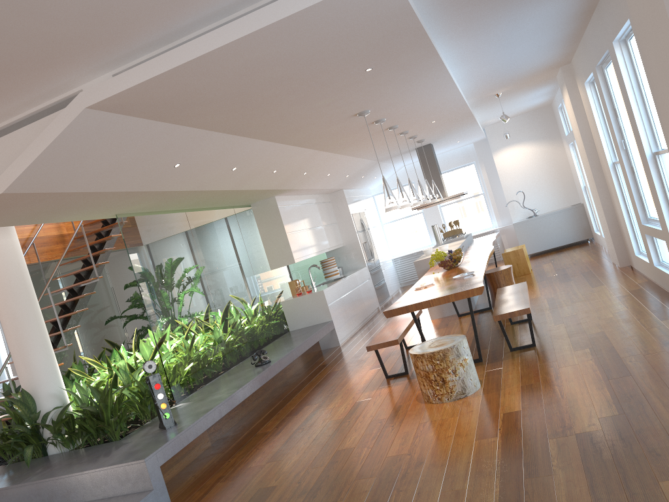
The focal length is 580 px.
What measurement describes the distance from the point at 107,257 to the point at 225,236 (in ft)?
5.70

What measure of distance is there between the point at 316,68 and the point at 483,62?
275cm

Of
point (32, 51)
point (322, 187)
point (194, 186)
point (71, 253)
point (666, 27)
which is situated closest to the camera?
point (32, 51)

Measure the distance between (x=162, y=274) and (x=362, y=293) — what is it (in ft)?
14.6

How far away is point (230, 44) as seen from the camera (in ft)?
9.68

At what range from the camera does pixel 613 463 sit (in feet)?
9.13

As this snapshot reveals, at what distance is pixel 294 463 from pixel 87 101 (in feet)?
8.88

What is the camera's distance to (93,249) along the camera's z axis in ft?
25.6

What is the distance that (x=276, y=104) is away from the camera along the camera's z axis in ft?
14.3

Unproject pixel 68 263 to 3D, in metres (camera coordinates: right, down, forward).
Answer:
(-3.51, 0.17, 7.65)

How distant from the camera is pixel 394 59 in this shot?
413 centimetres

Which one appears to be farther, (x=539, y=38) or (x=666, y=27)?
(x=539, y=38)

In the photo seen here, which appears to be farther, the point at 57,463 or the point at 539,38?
the point at 539,38

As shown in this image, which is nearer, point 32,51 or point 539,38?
point 32,51

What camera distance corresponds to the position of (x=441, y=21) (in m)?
4.19

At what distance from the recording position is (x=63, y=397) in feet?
16.9

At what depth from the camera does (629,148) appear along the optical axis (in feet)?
19.2

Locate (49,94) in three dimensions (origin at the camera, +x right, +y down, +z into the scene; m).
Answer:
(-1.64, -0.90, 3.35)

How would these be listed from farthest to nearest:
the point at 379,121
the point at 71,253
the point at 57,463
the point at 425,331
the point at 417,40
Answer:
the point at 71,253, the point at 425,331, the point at 379,121, the point at 57,463, the point at 417,40

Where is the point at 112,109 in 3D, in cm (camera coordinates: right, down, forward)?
(-129, -82, 337)

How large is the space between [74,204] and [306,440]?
2.55m

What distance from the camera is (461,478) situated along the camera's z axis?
310 centimetres

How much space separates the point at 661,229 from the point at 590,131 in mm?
2592
